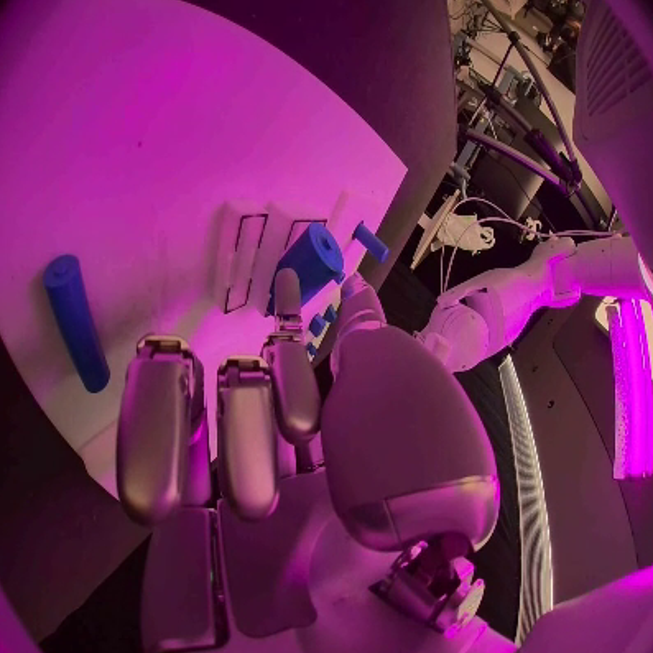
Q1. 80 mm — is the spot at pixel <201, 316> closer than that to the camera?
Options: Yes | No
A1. No

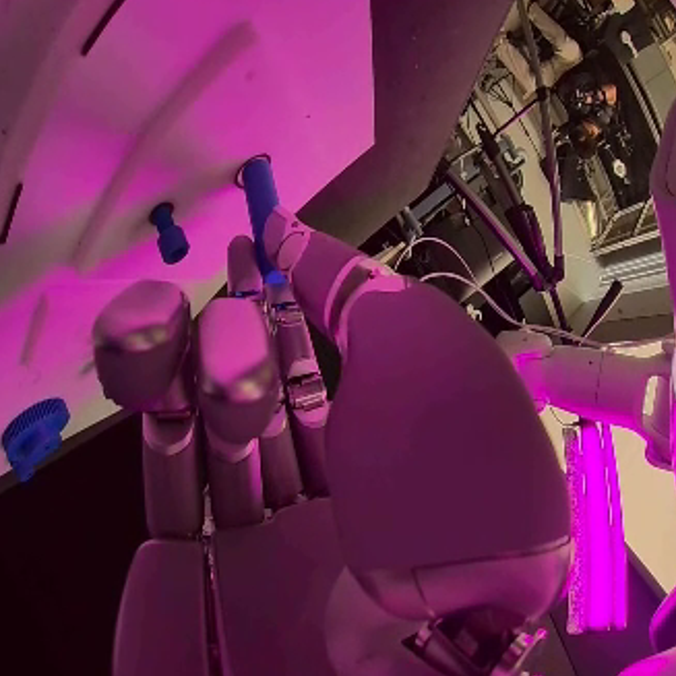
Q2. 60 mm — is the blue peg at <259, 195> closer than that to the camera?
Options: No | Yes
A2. No

